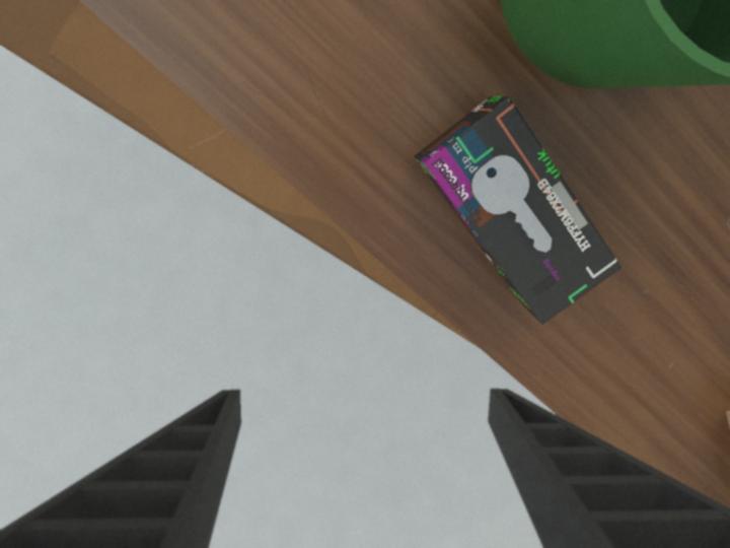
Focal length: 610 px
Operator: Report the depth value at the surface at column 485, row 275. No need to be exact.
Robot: That's 11 in.
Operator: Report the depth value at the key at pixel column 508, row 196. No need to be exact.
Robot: That's 9 in.
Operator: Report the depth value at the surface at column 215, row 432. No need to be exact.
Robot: That's 4 in.
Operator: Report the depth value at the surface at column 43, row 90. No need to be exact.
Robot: That's 31 in.
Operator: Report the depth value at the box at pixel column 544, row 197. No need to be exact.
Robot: That's 9 in.
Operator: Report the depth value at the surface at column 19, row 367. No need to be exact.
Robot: That's 35 in.
